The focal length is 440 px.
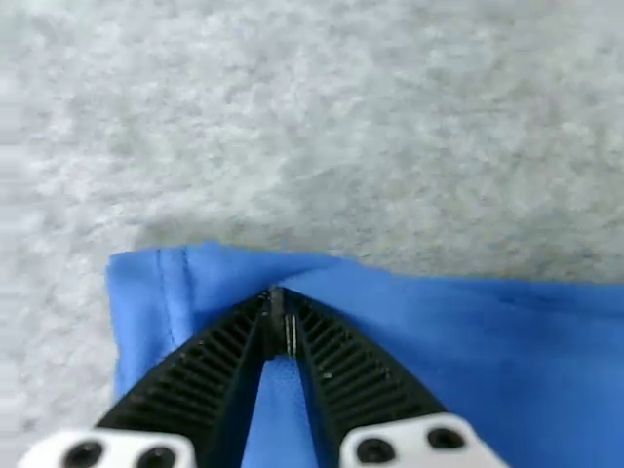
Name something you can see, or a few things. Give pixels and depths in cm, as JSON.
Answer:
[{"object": "shirt", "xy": [487, 370], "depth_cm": 13.1}]

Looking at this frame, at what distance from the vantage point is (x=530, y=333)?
0.131 meters

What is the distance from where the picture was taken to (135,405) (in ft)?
0.279

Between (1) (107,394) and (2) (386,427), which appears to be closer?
(2) (386,427)

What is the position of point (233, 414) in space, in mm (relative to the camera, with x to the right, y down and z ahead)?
(-14, 38, 92)

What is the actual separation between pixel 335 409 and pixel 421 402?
0.017 m

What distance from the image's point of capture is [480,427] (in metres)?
0.132

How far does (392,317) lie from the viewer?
5.09 inches

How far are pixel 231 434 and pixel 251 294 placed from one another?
1.78 inches

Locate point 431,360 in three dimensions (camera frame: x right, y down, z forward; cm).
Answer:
(3.8, 3.8, 13.1)

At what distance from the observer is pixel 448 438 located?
7.7 centimetres

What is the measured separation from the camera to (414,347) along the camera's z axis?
13.0 centimetres

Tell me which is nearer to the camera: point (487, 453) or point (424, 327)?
point (487, 453)

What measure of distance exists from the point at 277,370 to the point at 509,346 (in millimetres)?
69

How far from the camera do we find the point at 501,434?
0.434 feet

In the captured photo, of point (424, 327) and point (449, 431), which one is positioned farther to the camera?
point (424, 327)

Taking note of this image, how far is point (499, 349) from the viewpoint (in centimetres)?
13.1
